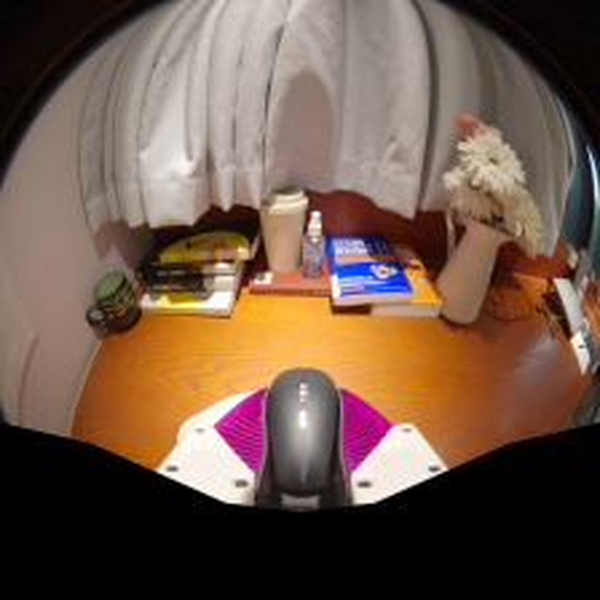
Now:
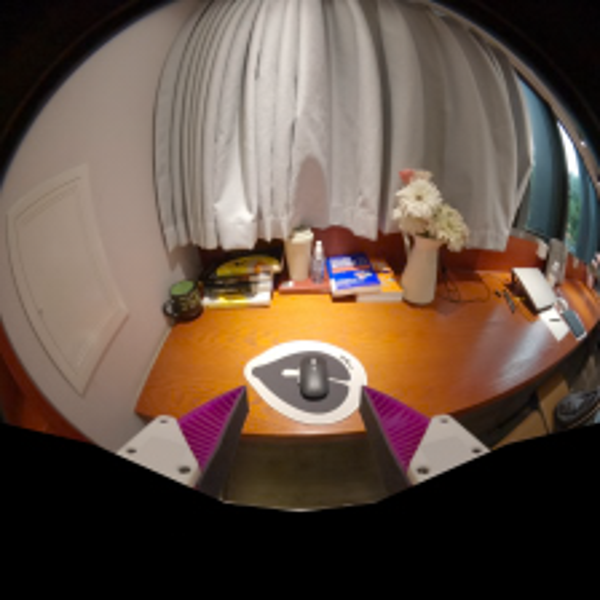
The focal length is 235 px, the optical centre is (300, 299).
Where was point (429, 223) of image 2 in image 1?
[505, 206]
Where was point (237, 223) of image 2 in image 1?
[167, 181]
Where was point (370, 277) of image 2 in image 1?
[396, 276]
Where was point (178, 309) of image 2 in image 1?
[105, 316]
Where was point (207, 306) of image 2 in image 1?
[146, 309]
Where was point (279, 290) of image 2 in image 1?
[250, 288]
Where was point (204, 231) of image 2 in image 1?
[124, 199]
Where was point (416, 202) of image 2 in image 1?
[491, 166]
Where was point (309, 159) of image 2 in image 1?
[305, 74]
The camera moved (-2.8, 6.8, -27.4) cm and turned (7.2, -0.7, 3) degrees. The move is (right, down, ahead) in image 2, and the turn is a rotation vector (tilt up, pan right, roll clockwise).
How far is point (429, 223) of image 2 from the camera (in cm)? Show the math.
In image 1: (505, 206)
Lens distortion: too large to triangulate
Depth by eye ≈ 50.0 cm
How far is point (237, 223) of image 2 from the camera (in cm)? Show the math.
In image 1: (167, 181)
Lens distortion: too large to triangulate
Depth by eye ≈ 54.4 cm
